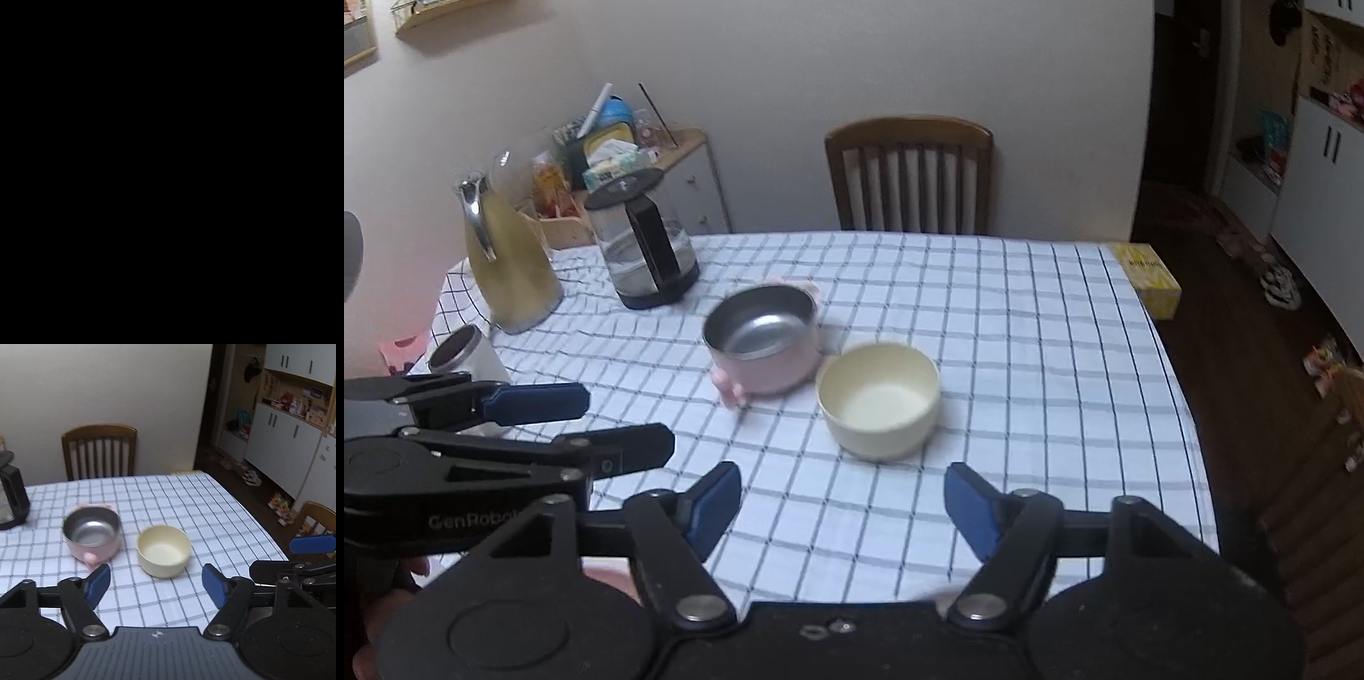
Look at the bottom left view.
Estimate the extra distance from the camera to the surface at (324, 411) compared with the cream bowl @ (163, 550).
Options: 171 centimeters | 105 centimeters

105 centimeters

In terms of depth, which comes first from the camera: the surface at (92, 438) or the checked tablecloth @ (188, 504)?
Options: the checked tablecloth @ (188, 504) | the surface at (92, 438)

the checked tablecloth @ (188, 504)

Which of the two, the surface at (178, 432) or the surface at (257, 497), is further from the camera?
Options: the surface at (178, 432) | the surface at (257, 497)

the surface at (257, 497)

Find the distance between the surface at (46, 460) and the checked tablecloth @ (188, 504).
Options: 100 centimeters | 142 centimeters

100 centimeters

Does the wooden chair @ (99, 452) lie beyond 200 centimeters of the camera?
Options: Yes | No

No

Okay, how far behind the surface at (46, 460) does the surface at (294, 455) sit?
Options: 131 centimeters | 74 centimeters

74 centimeters

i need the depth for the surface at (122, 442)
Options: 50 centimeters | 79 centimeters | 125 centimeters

125 centimeters

